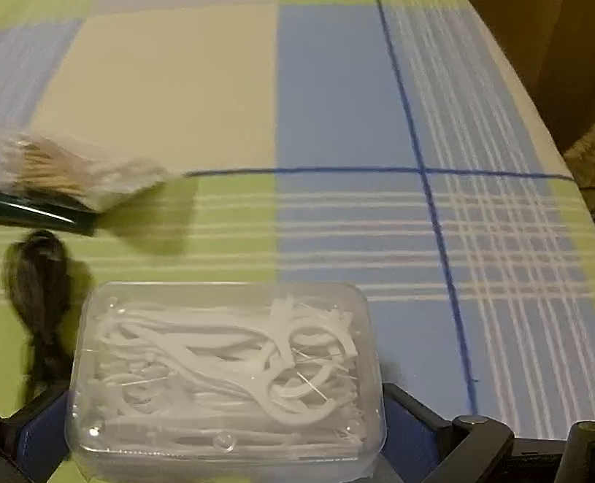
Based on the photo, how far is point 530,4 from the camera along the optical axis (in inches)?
26.97

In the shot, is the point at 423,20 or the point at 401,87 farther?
the point at 423,20

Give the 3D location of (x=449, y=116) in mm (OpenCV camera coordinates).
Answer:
(91, -73, 308)

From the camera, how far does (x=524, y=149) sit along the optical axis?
0.294 m

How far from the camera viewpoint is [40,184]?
23.1 centimetres

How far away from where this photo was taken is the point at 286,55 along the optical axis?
1.112ft

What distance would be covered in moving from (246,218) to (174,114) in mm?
89

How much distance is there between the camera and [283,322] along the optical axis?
5.43 inches

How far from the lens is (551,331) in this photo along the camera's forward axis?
223 mm

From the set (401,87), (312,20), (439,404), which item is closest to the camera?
(439,404)

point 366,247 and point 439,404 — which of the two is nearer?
point 439,404

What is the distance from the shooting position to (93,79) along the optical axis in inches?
12.68

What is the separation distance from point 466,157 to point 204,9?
8.70 inches

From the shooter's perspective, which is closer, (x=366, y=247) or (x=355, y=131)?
(x=366, y=247)

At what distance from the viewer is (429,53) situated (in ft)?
1.137

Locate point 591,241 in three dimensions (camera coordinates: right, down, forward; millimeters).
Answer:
(155, -1, 256)

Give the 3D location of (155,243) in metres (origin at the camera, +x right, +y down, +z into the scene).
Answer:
(-0.065, 0.001, 0.246)

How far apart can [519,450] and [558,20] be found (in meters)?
0.800

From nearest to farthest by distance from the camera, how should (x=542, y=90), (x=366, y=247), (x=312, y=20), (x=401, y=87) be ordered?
(x=366, y=247) → (x=401, y=87) → (x=312, y=20) → (x=542, y=90)

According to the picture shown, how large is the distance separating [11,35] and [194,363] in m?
0.360

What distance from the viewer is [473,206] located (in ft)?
0.874

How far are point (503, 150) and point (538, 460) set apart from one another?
0.237m

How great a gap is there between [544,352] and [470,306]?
0.040 m
